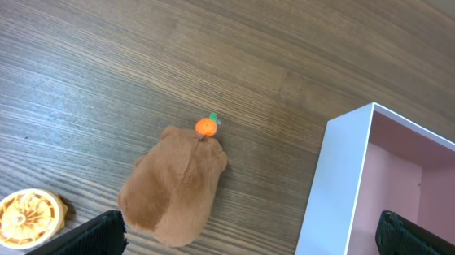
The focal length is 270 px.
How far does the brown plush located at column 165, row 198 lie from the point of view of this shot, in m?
0.218 metres.

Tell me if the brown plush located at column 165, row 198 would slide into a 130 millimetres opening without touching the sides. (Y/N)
Y.

